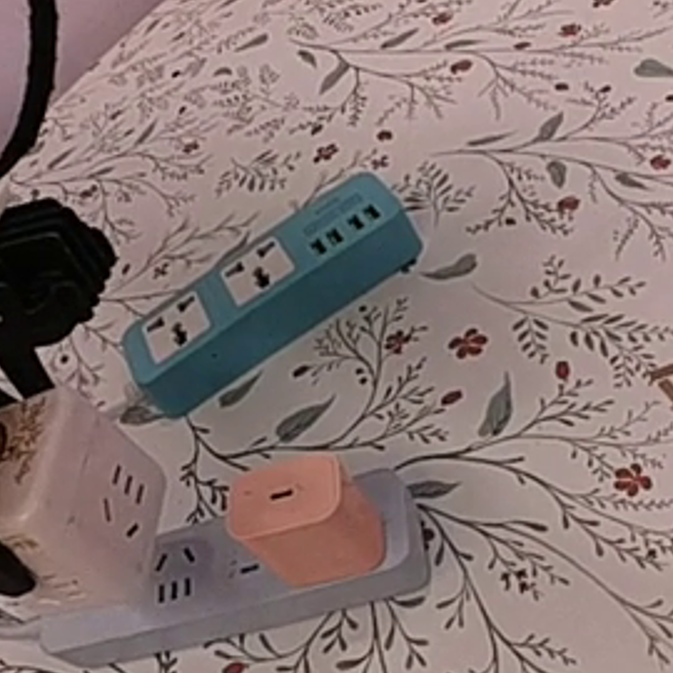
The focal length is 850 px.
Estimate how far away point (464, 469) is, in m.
0.345
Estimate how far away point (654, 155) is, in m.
0.418
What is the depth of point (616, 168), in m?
0.420
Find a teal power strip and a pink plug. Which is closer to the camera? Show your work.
Teal power strip: at (325, 257), depth ≈ 40.4 cm
Pink plug: at (297, 509), depth ≈ 27.3 cm
Compare the depths: 27.3 < 40.4
Closer: pink plug
